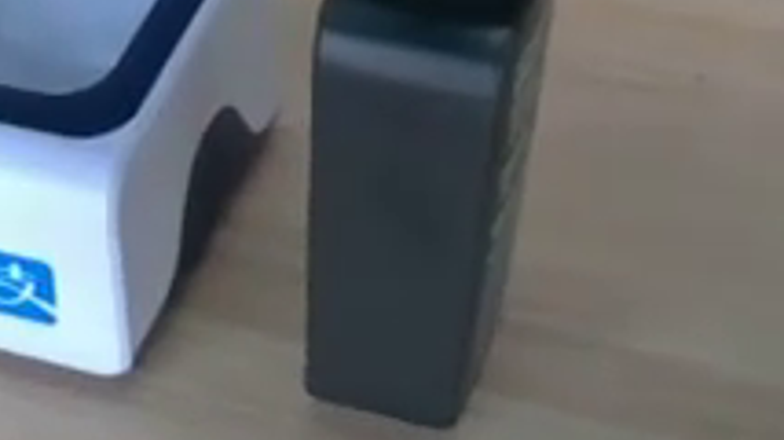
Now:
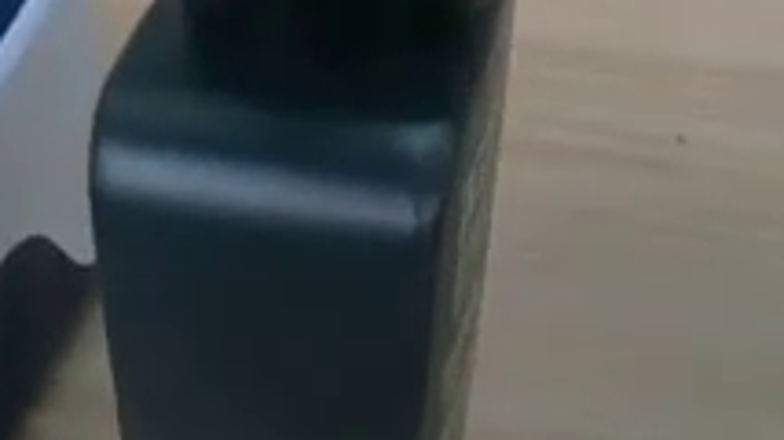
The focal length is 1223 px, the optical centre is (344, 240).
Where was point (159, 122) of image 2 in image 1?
[355, 20]
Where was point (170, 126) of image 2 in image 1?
[361, 22]
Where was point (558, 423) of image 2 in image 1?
[583, 263]
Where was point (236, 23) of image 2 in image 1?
out of view
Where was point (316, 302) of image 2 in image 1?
[434, 126]
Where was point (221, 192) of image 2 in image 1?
[387, 60]
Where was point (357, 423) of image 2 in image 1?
[451, 203]
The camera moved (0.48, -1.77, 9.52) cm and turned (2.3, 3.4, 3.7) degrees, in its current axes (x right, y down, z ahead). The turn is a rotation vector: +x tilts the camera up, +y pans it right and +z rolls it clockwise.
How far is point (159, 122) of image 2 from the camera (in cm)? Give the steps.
Same point in image 1: (355, 20)
Lens distortion: small
Without the rotation = (355, 20) rotated by (-2.3, -3.4, -3.7) degrees = (270, 72)
Shift in x = 270 - 159 = 111 px
Pixels from centre = 270 - 344 = -74 px
Depth = (focal length * move right - pixels from centre * move ahead) / shift = (1223 * 0.48 - (-74) * 9.52) / 111 = (587.04 - (-704.48)) / 111 = 1291.52 / 111 = 11.6 cm
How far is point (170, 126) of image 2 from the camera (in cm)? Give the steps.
Same point in image 1: (361, 22)
Lens distortion: small
Without the rotation = (361, 22) rotated by (-2.3, -3.4, -3.7) degrees = (276, 74)
Shift in x = 276 - 170 = 106 px
Pixels from centre = 276 - 344 = -68 px
Depth = (focal length * move right - pixels from centre * move ahead) / shift = (1223 * 0.48 - (-68) * 9.52) / 106 = (587.04 - (-647.36)) / 106 = 1234.4 / 106 = 11.6 cm
